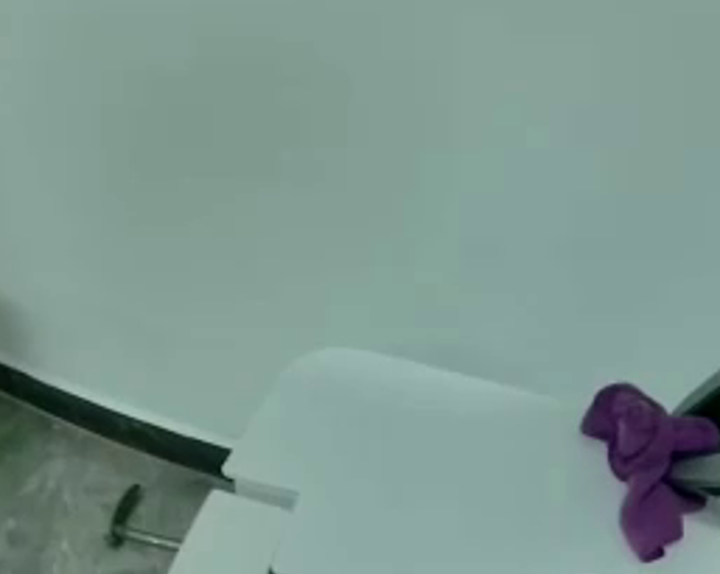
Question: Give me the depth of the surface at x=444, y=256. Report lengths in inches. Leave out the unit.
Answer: 20.3

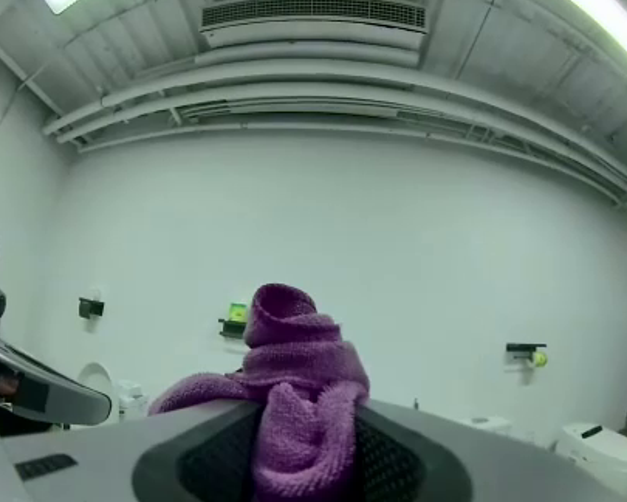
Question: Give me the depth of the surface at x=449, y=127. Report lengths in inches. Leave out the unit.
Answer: 62.4

